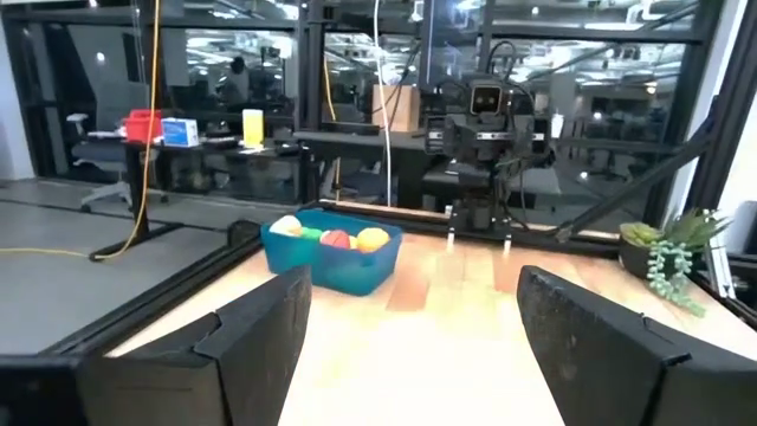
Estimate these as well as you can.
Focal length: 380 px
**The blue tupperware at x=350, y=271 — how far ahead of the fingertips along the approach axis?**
About 35.4cm.

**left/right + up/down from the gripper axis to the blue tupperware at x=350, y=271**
5.3cm to the left, then 18.5cm down.

